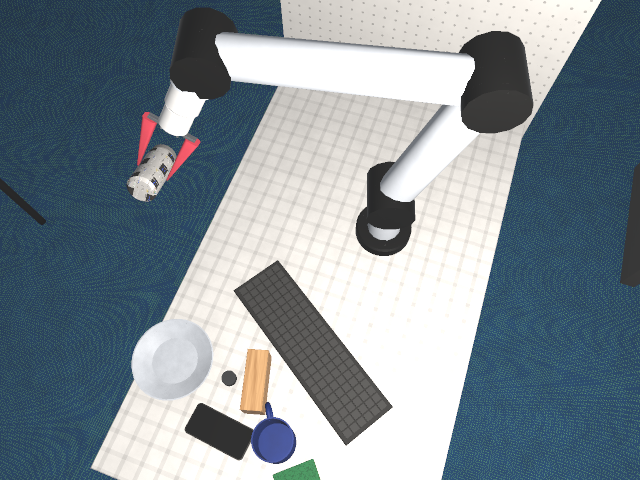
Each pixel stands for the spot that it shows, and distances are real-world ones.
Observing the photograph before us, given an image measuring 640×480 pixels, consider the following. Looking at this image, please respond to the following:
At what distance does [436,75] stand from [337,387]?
68.7 centimetres

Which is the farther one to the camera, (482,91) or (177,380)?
(177,380)

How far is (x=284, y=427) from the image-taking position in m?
1.13

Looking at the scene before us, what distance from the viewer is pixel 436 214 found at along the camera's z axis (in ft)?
4.40

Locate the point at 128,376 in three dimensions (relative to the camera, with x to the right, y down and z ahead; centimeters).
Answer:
(-68.6, 48.9, 187.1)

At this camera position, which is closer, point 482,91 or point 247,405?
point 482,91

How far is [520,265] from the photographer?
2.03 metres

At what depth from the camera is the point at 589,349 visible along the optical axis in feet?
6.22

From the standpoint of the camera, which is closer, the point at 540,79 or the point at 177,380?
the point at 177,380

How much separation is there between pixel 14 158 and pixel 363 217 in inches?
68.91

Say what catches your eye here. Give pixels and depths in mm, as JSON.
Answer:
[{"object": "jar", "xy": [151, 173], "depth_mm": 1055}, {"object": "plate", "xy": [172, 359], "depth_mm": 1189}]

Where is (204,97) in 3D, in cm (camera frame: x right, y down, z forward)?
(-20.9, -25.8, 94.5)

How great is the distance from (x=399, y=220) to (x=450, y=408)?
1.398 feet

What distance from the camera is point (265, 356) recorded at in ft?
3.68

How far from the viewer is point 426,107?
1482mm

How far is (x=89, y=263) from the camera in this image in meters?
2.05

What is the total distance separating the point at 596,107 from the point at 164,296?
6.680 feet

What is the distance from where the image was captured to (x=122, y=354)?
1.90 m
